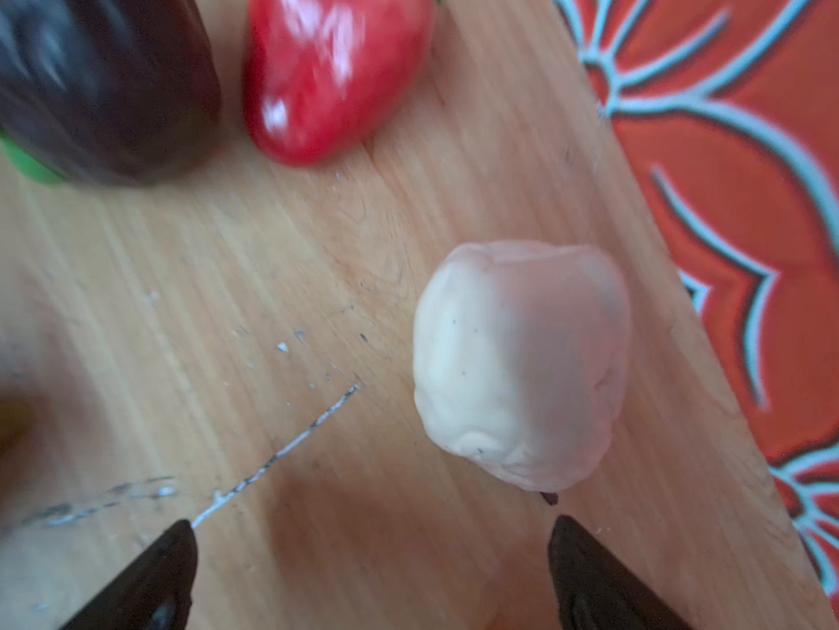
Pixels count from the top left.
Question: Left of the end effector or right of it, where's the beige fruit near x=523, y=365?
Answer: Looks like right.

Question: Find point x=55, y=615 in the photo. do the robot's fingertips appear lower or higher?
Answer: In the photo, the robot's fingertips appear higher than point x=55, y=615.

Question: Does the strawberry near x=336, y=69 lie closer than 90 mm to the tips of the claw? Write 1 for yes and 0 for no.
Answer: 0

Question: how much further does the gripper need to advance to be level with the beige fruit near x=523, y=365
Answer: Looks like 0.018 m.

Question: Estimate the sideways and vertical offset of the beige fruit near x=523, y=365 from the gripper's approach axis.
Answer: It's 0.038 m to the right and 0.035 m up in the gripper's frame.

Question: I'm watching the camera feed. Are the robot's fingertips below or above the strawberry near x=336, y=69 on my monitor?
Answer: In the image, the robot's fingertips are below the strawberry near x=336, y=69.

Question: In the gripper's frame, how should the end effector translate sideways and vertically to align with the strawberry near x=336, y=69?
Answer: Aligning the claw with the strawberry near x=336, y=69 in the tool frame takes 0.009 m to the left and 0.096 m up.

